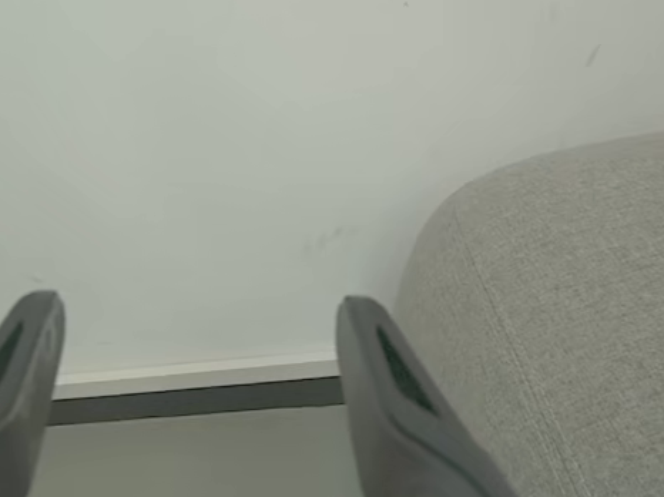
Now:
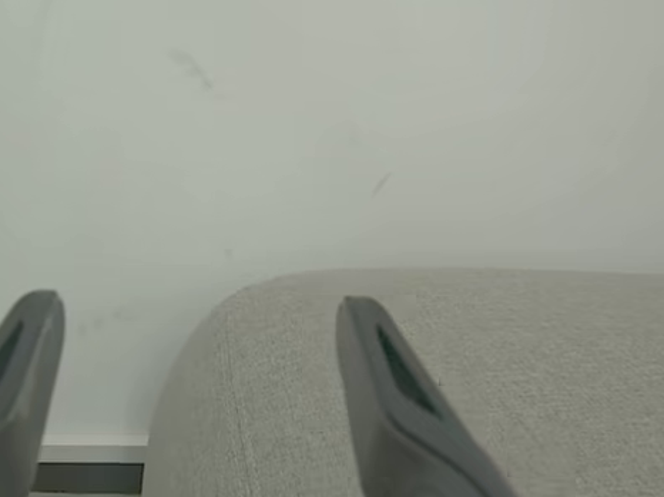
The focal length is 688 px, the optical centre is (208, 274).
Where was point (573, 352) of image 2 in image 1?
out of view
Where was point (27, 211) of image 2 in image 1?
[243, 153]
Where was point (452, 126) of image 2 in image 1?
out of view
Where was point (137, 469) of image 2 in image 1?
hidden
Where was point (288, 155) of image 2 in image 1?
[488, 48]
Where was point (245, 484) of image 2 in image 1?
[510, 350]
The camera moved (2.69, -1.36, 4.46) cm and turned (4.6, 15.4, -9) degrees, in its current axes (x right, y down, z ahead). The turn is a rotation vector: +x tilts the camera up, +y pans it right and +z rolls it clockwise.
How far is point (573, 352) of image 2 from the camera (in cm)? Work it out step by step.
Match in image 1: out of view, so can't triangulate
Depth by eye ≈ 33.4 cm
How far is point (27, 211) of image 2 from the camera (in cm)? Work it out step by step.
Match in image 1: (243, 153)
Lens distortion: small
With the camera's turn undone = (243, 153) rotated by (-4.6, -15.4, 9) degrees = (72, 200)
Shift in x = 72 − 27 = 45 px
Pixels from centre = 72 − 208 = -136 px
Depth = (focal length × move right − pixels from centre × move ahead) / shift = (688 × 2.69 − (-136) × 4.46) / 45 = (1850.72 − (-606.56)) / 45 = 2457.28 / 45 = 54.6 cm
